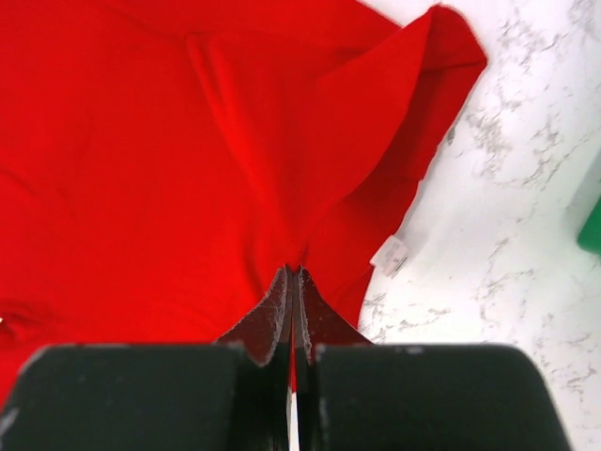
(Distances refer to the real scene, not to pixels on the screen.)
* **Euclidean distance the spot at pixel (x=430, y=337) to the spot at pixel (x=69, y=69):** 37 cm
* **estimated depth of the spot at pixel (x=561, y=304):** 28 cm
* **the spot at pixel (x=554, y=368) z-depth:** 29 cm
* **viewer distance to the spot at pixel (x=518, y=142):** 27 cm
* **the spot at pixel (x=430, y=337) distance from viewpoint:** 30 cm
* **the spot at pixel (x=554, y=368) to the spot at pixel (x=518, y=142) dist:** 18 cm
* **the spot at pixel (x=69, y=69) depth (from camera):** 30 cm
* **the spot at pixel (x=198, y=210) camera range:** 30 cm
